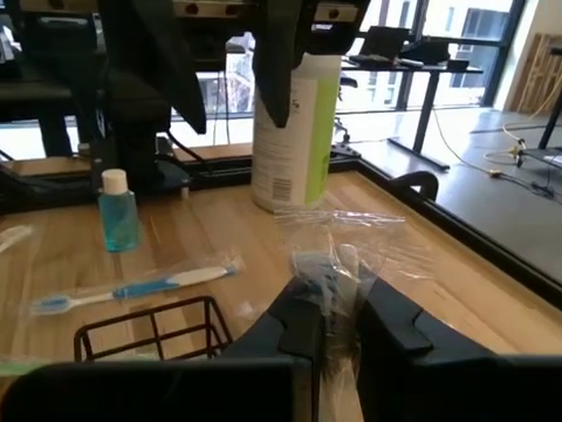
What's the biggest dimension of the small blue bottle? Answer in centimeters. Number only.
9.2
